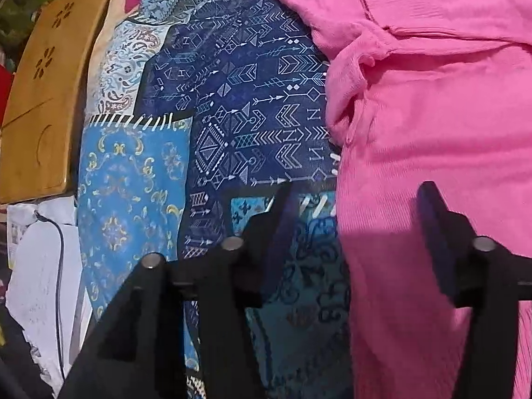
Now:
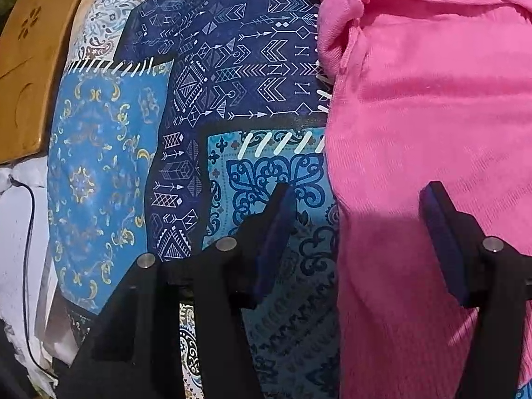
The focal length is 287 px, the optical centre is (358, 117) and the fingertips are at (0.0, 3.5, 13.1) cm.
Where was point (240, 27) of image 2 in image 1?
[253, 90]
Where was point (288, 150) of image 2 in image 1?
[306, 214]
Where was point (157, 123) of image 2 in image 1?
[182, 180]
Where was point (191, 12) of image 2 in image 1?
[205, 69]
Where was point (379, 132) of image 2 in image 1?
[386, 193]
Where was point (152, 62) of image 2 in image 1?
[171, 118]
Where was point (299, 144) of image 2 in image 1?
[316, 208]
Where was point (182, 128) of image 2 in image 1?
[206, 189]
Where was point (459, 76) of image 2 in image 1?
[463, 136]
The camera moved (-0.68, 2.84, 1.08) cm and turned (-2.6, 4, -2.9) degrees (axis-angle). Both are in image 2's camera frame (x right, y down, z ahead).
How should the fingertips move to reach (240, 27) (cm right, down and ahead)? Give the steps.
Same point in image 1: (253, 90)
Lens distortion: too large to triangulate
Depth: about 17.5 cm
Right of the camera: about -7.9 cm
Down from the camera: about -6.0 cm
From the fingertips = (right, down, depth) - fingertips = (-7.9, -6.0, 17.5) - (0.0, 3.5, 13.1) = (-7.9, -9.5, 4.4) cm
Between the fingers? no
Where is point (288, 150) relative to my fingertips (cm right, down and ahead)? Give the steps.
Same point in image 1: (306, 214)
Lens distortion: too large to triangulate
Depth: about 13.9 cm
Right of the camera = (x - centre x) * depth / focal length = (288 - 358) * 13.9 / 287 = -3.4 cm
Down from the camera = (y - centre y) * depth / focal length = (150 - 117) * 13.9 / 287 = 1.6 cm
From the fingertips = (right, down, depth) - fingertips = (-3.4, 1.6, 13.9) - (0.0, 3.5, 13.1) = (-3.4, -1.9, 0.8) cm
Between the fingers? maybe
